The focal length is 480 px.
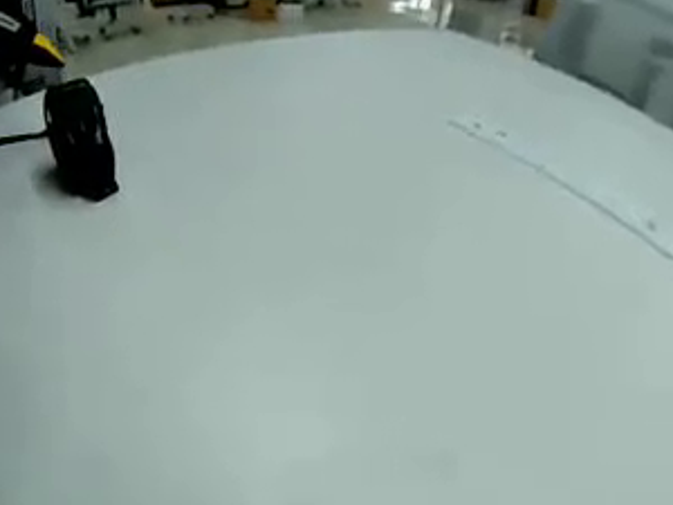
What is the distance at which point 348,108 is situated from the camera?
0.53 meters

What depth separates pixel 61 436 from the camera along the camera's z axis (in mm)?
190

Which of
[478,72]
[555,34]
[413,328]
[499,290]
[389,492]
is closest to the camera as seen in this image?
[389,492]

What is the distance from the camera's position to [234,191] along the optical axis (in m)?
0.37

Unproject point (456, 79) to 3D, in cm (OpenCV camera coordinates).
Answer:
(18.3, -26.9, 68.4)

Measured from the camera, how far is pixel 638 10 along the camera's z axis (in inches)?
34.27

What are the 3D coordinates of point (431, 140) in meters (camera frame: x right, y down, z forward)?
(0.099, -0.119, 0.483)

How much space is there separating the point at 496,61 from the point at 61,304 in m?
0.86

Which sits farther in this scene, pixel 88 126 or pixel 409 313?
pixel 88 126

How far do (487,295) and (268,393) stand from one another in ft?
0.52

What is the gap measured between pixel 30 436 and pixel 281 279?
0.17 metres

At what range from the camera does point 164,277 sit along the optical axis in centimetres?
28.4

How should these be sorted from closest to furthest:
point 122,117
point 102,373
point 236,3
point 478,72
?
point 102,373
point 122,117
point 478,72
point 236,3

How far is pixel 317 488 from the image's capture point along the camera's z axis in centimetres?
19.0

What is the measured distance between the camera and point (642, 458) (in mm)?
211

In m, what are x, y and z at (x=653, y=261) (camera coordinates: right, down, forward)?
(0.291, 0.000, 0.368)

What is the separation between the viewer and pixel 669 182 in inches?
20.78

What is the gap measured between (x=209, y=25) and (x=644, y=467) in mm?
4210

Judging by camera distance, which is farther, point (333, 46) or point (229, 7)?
point (229, 7)

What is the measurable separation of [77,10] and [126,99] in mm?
4203

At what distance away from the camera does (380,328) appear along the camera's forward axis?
26.9cm

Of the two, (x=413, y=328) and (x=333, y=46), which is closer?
(x=413, y=328)

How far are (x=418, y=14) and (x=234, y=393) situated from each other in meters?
5.20
